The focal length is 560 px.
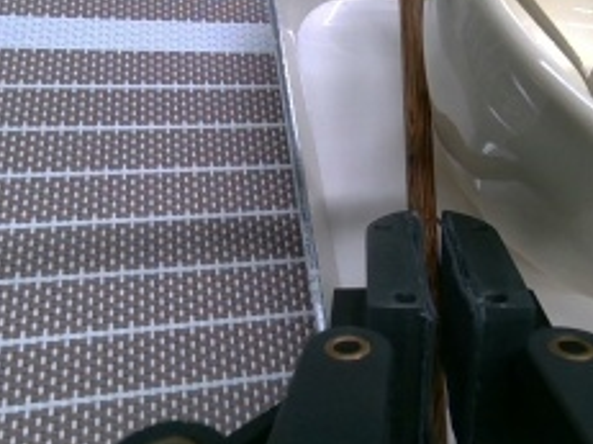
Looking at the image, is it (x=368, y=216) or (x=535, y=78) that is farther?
(x=368, y=216)

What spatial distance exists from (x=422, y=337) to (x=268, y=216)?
6.4 cm

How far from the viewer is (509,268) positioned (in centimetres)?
8.2

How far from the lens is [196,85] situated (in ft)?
0.489

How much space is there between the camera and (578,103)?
6.8 cm

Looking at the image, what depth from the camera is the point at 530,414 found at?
0.067 meters

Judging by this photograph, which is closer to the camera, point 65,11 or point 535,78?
point 535,78

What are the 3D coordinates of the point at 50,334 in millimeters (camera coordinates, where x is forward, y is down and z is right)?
(116, 22, -48)

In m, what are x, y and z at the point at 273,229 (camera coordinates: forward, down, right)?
(0.131, 0.002, -0.005)

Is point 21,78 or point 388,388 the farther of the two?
point 21,78

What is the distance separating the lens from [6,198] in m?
0.129

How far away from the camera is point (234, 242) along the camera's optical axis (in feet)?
0.423

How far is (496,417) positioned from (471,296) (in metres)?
0.017

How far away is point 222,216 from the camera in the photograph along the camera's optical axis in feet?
0.432

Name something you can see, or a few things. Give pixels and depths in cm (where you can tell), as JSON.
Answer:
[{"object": "white square plate", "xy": [340, 62], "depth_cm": 15.7}, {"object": "thin brown chopstick", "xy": [417, 114]}]

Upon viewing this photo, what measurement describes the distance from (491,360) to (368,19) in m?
0.123

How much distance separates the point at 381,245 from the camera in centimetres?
9.2

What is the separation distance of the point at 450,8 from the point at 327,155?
0.061 metres
